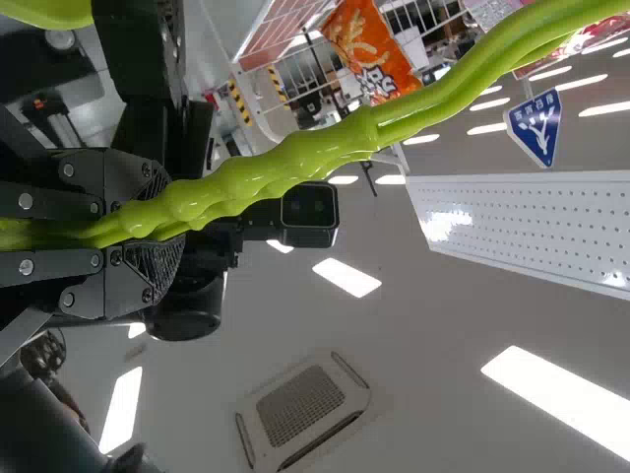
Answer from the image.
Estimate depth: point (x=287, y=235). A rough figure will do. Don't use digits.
Twenty-eight centimetres.

